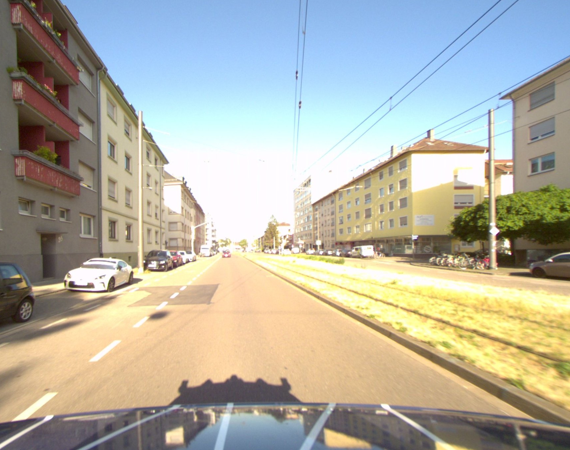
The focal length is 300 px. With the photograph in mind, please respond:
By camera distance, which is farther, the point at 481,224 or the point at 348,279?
the point at 481,224

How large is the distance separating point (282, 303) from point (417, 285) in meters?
4.92

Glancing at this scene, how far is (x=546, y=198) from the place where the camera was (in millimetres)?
25193

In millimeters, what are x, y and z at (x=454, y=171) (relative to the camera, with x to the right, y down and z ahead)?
(23006, -7242, 48350)

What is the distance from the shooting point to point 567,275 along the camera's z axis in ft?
58.4

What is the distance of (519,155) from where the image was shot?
31960mm

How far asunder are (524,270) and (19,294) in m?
26.8

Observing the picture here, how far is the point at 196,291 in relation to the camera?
11.5m

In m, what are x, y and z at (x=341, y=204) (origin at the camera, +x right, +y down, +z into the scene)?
(12.23, -4.48, 74.61)

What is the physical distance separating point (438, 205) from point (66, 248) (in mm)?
46668

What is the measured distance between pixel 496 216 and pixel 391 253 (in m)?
28.6

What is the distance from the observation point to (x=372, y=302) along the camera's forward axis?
8.25 meters

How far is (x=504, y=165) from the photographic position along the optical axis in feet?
178

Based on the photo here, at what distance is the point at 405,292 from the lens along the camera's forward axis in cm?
988

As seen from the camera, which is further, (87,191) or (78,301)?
(87,191)

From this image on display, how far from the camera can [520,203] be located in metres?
24.2

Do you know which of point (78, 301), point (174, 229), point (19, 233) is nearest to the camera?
point (78, 301)

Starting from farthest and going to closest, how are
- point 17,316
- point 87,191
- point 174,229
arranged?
1. point 174,229
2. point 87,191
3. point 17,316

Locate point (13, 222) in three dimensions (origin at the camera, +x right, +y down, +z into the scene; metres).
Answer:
(-11.10, -0.17, 10.57)

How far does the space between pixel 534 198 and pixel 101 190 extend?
30273 millimetres

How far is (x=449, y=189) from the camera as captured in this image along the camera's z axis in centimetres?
4802

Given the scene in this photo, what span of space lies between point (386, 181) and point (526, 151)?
23.7 m

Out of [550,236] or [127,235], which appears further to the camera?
[550,236]
